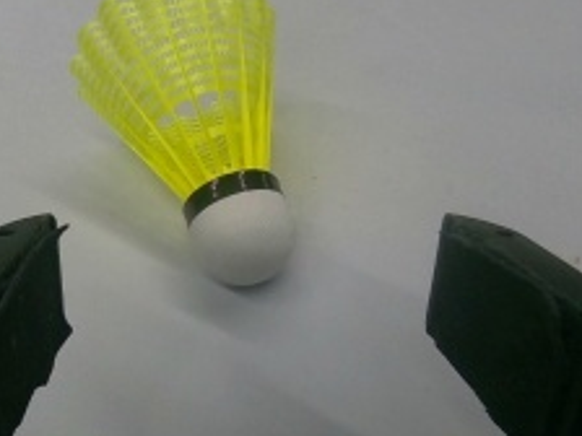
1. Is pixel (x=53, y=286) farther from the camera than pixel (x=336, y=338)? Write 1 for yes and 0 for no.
0
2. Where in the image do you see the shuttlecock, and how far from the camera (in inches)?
(x=209, y=120), 5.7 inches
